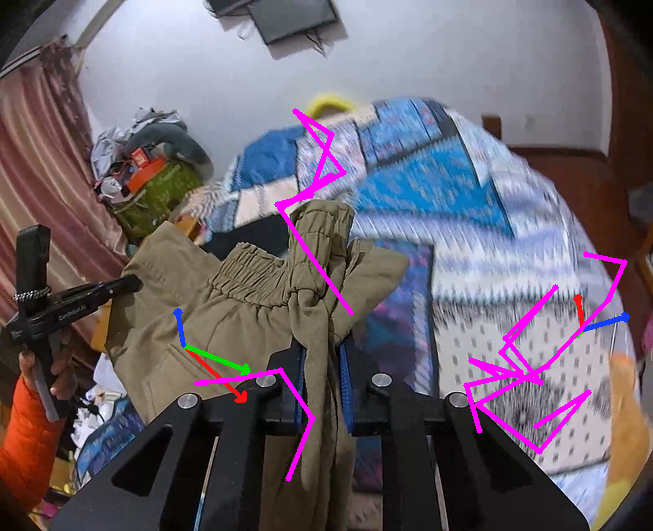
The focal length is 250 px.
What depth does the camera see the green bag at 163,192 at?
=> 49.6 in.
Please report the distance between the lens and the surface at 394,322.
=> 9.5 in.
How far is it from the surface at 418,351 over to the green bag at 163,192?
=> 61.7 in.
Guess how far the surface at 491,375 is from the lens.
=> 7.7 in.
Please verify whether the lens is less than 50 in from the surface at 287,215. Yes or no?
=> Yes.
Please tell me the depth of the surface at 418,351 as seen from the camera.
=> 8.3 in.
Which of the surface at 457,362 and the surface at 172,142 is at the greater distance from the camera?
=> The surface at 172,142.
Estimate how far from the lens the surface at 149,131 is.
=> 44.2 in.
